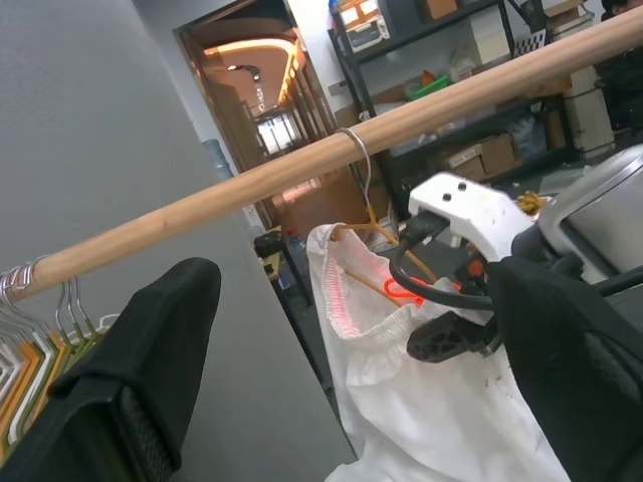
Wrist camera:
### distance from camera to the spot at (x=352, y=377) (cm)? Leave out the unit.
33.7

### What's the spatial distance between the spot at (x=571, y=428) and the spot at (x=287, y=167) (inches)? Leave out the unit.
8.5

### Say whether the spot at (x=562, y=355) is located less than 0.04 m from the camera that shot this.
no

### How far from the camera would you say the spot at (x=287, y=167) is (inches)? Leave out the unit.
10.2

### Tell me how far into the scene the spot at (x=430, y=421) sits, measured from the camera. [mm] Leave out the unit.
323

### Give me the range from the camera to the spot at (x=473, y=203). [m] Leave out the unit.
0.231

